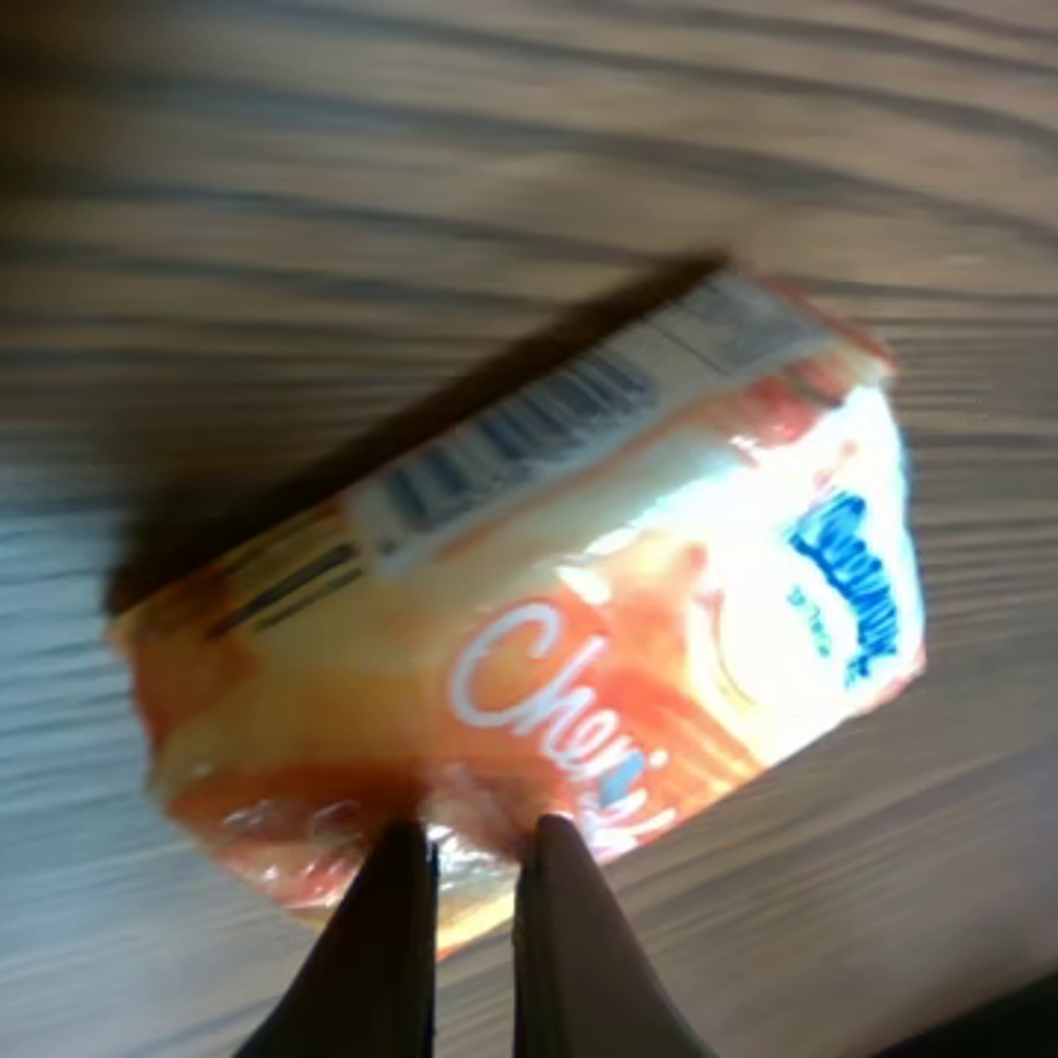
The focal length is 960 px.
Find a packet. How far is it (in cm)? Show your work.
Position in the image: (589, 606)
Opposite edges: (195, 834), (898, 435)
Span in the image = √((898 - 195)² + (834 - 435)²) = 808 px
Physical span ≈ 7.3 cm
Depth = focal length × physical span / span in the image = 960 × 7.3 / 808 = 8.7 cm
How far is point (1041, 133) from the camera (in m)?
0.107
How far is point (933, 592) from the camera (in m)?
0.161
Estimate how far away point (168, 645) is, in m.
0.087
